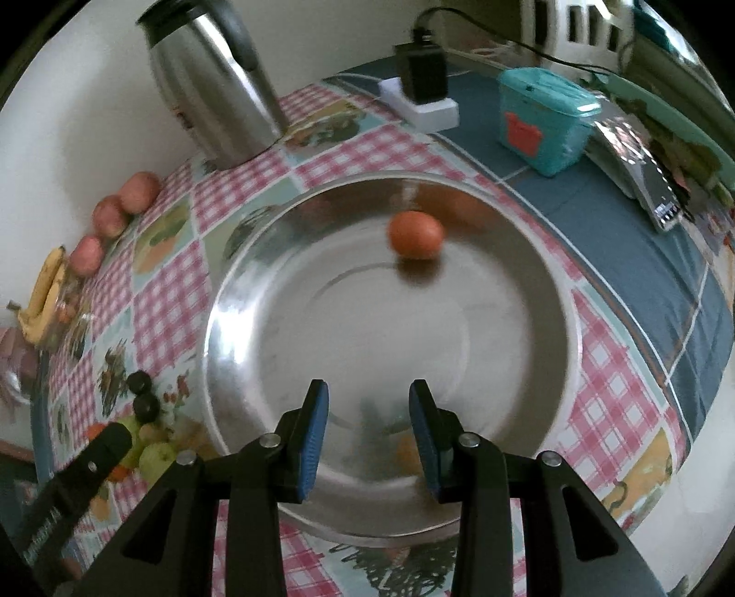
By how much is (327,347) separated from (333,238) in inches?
3.34

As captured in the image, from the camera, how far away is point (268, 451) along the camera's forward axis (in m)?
0.07

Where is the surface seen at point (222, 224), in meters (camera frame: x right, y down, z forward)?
(-0.152, -0.096, 0.259)

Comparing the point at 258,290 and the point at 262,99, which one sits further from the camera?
the point at 262,99

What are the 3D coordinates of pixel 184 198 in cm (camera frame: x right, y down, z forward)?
(-25.2, -16.2, 30.6)

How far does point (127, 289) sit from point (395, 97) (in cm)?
40.7

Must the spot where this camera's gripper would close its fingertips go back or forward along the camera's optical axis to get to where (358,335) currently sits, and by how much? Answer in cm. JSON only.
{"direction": "forward", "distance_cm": 5.6}

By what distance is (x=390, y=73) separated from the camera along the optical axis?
1.085 feet

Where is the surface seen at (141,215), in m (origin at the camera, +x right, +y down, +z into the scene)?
(-0.375, -0.168, 0.337)

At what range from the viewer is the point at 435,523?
107 mm

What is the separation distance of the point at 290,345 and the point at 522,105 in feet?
0.89

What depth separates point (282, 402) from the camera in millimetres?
177

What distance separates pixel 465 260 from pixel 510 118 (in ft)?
0.51

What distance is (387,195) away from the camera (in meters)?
0.20

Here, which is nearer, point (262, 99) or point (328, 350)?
point (328, 350)

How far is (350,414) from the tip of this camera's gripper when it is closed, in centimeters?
4.6

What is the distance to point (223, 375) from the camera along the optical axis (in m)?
0.17

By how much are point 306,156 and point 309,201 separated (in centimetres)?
11.7

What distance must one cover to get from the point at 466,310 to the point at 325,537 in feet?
0.52

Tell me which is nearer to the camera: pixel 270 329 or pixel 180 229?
pixel 270 329

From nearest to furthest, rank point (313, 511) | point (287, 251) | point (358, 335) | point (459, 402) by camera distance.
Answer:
point (313, 511) < point (459, 402) < point (358, 335) < point (287, 251)

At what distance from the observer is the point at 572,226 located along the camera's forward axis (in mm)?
179

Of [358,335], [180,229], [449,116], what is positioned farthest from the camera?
[180,229]

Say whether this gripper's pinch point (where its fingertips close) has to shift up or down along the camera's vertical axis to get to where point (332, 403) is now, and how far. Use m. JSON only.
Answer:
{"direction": "down", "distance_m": 0.019}

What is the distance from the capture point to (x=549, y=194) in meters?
0.19

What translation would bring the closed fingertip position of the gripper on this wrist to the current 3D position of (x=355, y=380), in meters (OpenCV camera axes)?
(-0.008, 0.004, 0.045)

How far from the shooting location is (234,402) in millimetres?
167
